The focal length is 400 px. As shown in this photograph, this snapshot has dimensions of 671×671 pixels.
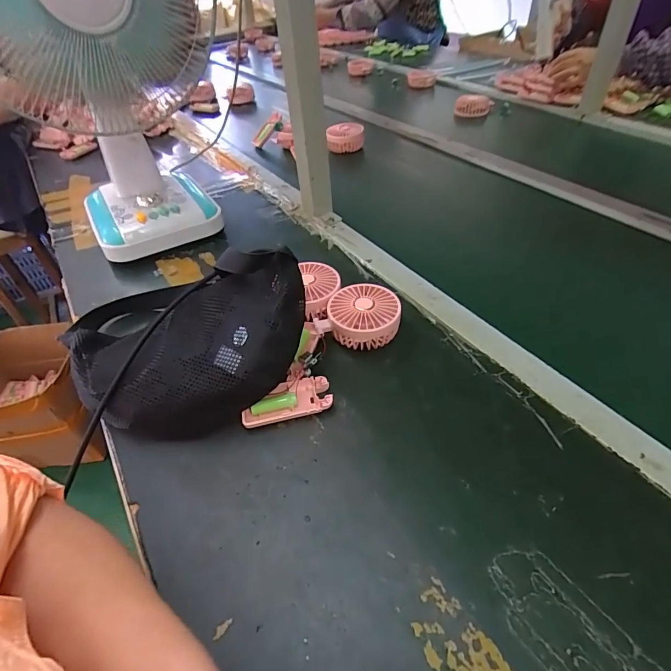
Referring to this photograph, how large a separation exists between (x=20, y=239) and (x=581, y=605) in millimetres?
1508

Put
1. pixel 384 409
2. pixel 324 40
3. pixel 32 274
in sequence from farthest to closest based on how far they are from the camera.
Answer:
pixel 32 274
pixel 324 40
pixel 384 409

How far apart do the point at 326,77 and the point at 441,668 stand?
1549 mm

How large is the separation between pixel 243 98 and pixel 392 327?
107.0cm

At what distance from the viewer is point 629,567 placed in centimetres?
30.7

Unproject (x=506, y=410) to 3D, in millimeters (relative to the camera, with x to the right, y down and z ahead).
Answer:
(174, 76, 411)

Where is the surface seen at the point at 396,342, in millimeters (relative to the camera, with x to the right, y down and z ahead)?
(74, 8, 489)

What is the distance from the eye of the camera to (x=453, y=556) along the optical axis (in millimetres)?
324

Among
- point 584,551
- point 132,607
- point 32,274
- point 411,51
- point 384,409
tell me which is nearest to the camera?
point 132,607

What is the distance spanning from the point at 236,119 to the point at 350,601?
4.045 feet

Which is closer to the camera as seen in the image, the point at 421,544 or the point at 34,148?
the point at 421,544

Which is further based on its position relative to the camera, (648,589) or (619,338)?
(619,338)

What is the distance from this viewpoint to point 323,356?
46.3 centimetres

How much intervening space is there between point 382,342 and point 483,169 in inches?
17.83

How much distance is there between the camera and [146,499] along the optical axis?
1.210 ft

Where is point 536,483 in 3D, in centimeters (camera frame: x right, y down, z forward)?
(17.9, 13.2, 35.8)

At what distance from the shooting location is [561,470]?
14.36 inches

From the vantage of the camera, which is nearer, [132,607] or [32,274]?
[132,607]

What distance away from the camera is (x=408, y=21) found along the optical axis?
4.348ft

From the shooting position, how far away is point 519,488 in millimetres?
356

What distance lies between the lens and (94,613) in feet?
0.81

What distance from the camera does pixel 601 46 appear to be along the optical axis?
32.17 inches

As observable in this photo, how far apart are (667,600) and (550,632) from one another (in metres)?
0.09
